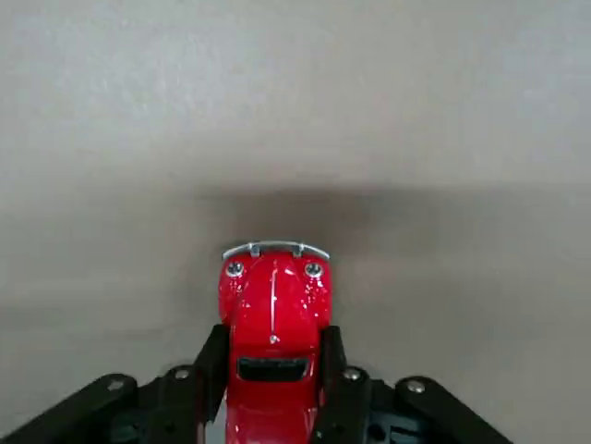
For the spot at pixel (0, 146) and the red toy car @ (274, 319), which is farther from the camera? The spot at pixel (0, 146)
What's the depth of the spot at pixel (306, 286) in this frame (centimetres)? 14.2 centimeters
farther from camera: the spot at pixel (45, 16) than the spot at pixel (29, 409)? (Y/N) N
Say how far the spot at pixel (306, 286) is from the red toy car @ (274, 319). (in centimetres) 1.9 centimeters
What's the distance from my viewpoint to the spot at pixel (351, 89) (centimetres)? 15.3 centimeters
